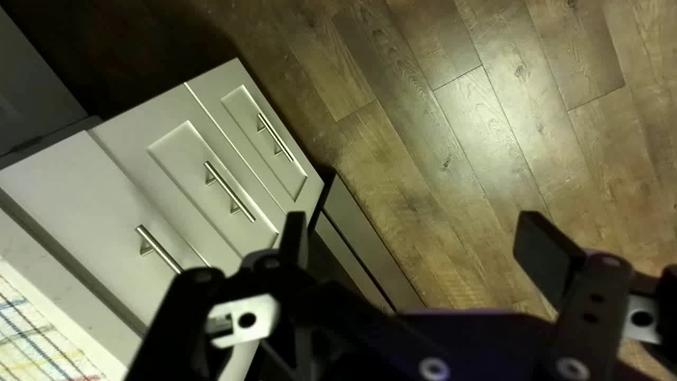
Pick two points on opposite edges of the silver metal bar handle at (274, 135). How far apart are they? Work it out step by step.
True size ≈ 16.4 cm
Endpoints: (259, 113), (293, 161)
Size in the image = √((293 − 259)² + (161 − 113)²) = 59 px
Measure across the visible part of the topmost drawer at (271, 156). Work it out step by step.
True size ≈ 45.2 cm
Endpoints: (211, 70), (311, 213)
Size in the image = √((311 − 211)² + (213 − 70)²) = 174 px
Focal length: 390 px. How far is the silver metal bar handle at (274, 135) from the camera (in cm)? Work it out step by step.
Depth = focal length × true size / size in the image = 390 × 16.4 / 59 = 108.4 cm
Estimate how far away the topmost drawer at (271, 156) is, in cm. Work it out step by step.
Depth = focal length × true size / size in the image = 390 × 45.2 / 174 = 101.3 cm
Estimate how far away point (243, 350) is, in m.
0.704
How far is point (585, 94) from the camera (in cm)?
112.8
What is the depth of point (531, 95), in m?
1.150
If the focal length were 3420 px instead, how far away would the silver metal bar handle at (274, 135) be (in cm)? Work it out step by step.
Depth = focal length × true size / size in the image = 3420 × 16.4 / 59 = 950.6 cm
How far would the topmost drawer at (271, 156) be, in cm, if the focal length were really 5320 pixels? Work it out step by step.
Depth = focal length × true size / size in the image = 5320 × 45.2 / 174 = 1382.0 cm
